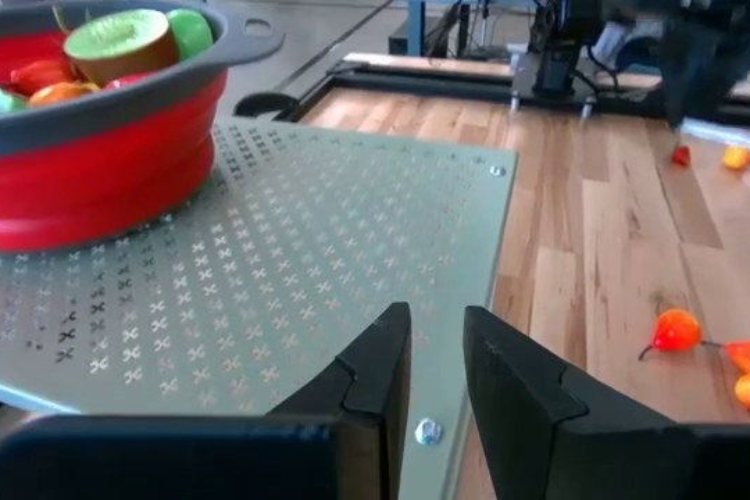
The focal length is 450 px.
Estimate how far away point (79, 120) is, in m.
0.16
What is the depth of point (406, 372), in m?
0.09
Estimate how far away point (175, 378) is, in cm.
16.5
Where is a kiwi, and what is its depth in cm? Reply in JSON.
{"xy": [121, 46], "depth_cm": 21.7}
